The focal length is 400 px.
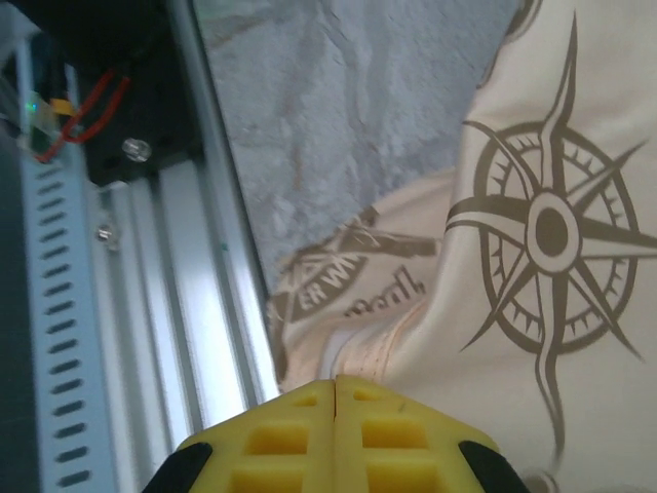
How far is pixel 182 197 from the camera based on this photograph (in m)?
0.224

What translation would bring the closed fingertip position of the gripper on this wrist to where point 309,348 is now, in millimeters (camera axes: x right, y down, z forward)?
(-9, 7, 72)

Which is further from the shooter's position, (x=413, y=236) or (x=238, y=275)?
(x=238, y=275)

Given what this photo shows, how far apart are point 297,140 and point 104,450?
18.4 centimetres

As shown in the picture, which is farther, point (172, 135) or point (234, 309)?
point (172, 135)

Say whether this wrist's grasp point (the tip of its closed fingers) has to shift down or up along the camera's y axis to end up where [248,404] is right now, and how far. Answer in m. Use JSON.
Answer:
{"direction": "down", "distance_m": 0.038}

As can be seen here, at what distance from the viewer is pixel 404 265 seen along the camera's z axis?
17.4 cm

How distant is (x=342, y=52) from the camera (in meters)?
0.231

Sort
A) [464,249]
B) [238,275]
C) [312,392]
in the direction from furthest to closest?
[238,275]
[464,249]
[312,392]

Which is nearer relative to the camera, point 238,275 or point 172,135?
point 238,275

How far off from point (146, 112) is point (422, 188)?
0.168 meters

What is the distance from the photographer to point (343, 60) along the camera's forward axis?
229mm

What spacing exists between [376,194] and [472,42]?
102mm

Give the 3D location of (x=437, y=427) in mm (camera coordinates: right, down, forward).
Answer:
(18, 31, 68)

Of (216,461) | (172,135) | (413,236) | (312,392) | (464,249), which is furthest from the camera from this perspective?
(172,135)

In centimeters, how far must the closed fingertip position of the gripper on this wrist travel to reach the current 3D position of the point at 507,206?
7.6

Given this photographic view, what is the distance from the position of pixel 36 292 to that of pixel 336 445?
23.2cm

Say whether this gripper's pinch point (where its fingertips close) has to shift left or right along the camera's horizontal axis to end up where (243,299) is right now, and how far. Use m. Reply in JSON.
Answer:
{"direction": "left", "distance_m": 0.044}

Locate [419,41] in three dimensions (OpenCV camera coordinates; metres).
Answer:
(0.050, -0.115, 0.223)

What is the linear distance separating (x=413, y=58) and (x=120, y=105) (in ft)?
0.579

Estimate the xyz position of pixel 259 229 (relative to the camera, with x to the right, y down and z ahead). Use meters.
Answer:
(-0.037, -0.009, 0.210)

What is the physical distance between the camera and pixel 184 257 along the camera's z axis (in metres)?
0.213

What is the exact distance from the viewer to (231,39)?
0.248m

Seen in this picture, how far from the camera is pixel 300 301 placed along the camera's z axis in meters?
0.174

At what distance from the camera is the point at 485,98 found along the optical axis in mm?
123

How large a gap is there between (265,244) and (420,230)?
7.8 centimetres

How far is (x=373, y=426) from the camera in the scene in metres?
0.071
